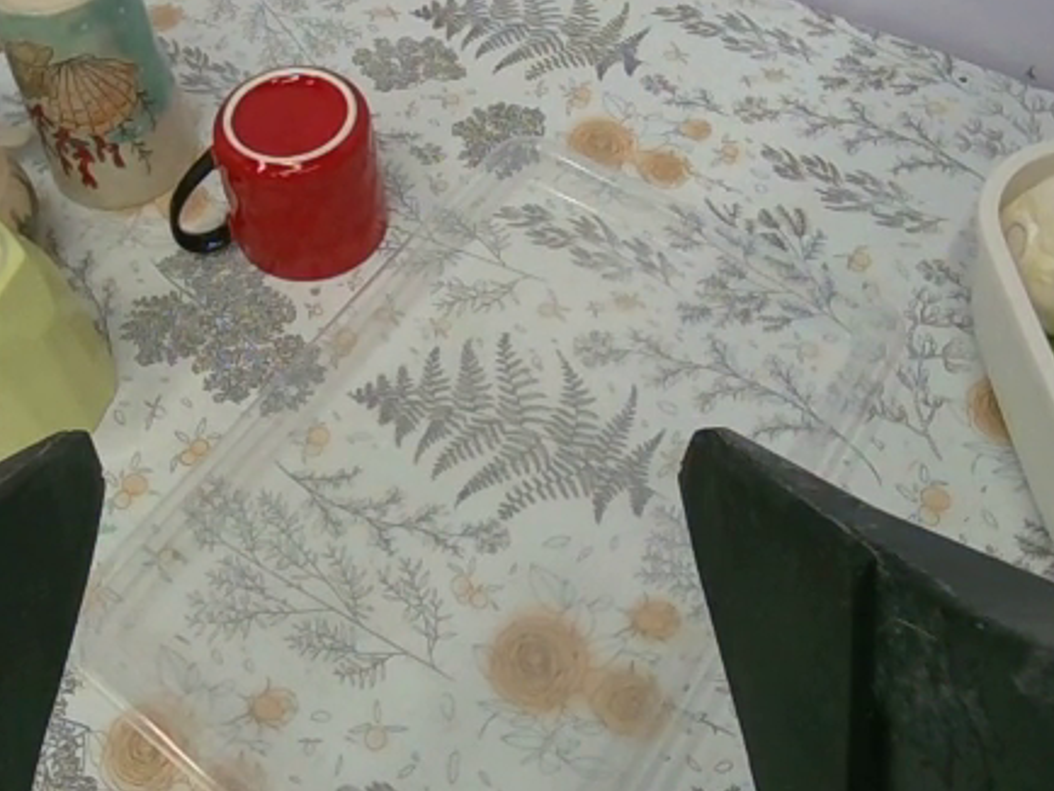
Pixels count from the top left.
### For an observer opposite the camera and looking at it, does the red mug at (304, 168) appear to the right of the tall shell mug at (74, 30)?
No

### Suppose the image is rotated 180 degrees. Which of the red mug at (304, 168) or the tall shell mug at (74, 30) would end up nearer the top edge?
The red mug

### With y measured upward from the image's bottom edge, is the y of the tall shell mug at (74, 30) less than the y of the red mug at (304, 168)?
No

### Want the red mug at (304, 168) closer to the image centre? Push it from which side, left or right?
Left

